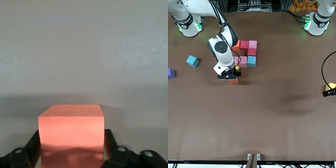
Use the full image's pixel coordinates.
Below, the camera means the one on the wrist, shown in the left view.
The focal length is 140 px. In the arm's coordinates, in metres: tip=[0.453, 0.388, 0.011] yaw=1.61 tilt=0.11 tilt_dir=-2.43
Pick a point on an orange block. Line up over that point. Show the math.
Orange block: at (72, 130)
Going straight down, the gripper lands at: (74, 133)
Error right in the picture ~ 0.004 m
Error up in the picture ~ 0.020 m
Picture right, in the arm's axes = (cos(yaw), sin(yaw)) = (cos(1.61), sin(1.61)) = (-0.039, 0.999)
Picture up, in the arm's axes = (-sin(yaw), cos(yaw)) = (-0.999, -0.039)
Move = error right * picture right + error up * picture up = 0.004 * (-0.039, 0.999) + 0.020 * (-0.999, -0.039) = (-0.020, 0.003) m
Target = tip + move = (0.453, 0.388) + (-0.020, 0.003) = (0.433, 0.391) m
Length of the move = sqrt((-0.020)**2 + 0.003**2) = 0.02022 m
Lined up before the move (within 0.02 m)? 0.02022 >= 0.02, so no
